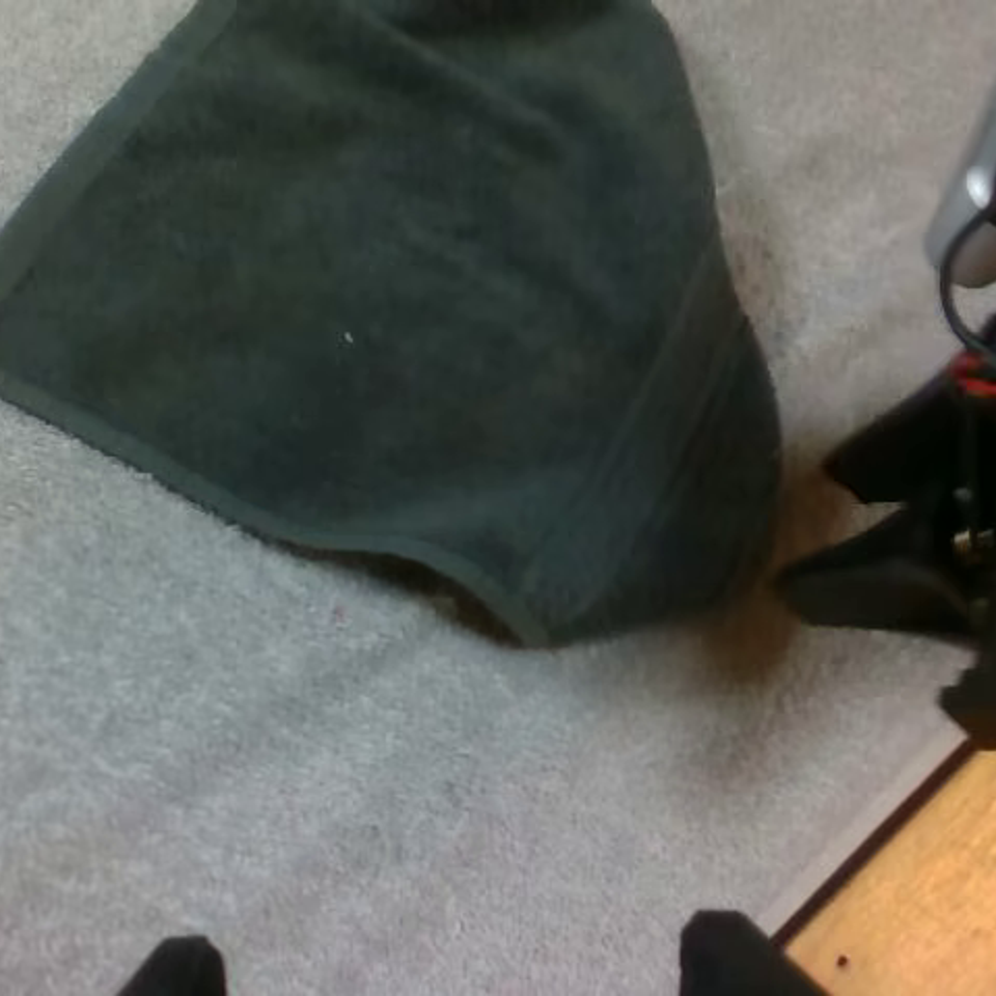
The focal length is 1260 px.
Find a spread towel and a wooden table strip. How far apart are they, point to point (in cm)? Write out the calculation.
Spread towel: at (370, 291), depth: about 40.0 cm
Wooden table strip: at (930, 895), depth: about 39.7 cm
Gap in the image plane: about 25.8 cm
Depth gap = 40.0 - 39.7 = 0.3 cm
Distance = sqrt(gap in the image plane^2 + depth gap^2) = sqrt(25.8^2 + 0.3^2) = 25.8 cm
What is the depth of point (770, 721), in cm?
39.9
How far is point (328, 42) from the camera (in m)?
0.420
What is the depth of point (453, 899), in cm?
35.5
